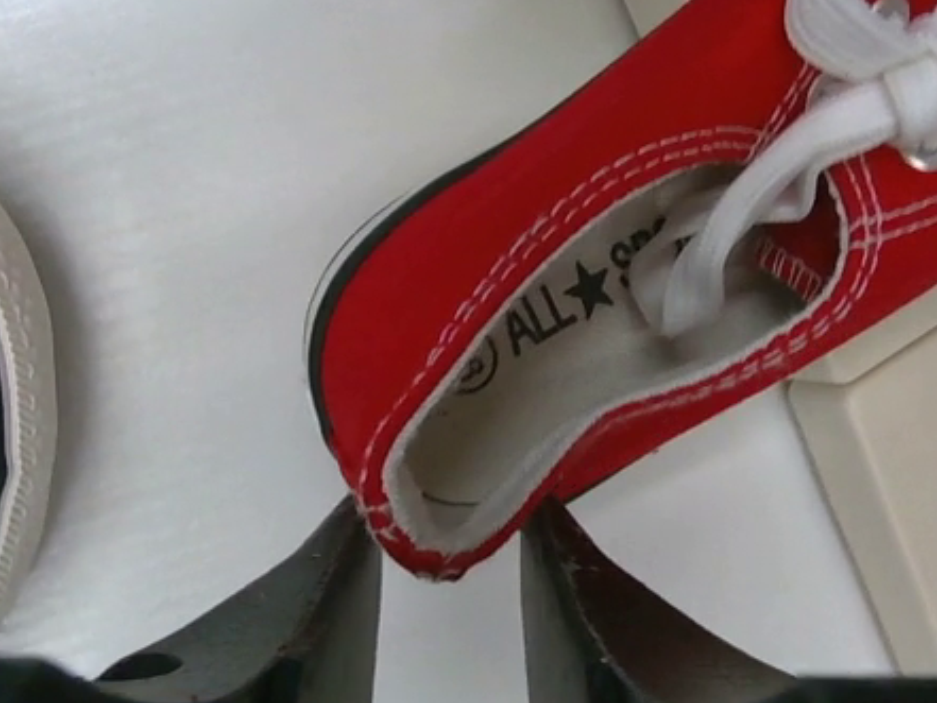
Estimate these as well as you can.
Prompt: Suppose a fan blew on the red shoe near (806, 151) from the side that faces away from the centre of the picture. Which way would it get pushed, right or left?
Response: Left

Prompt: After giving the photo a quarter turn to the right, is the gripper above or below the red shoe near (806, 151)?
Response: Above

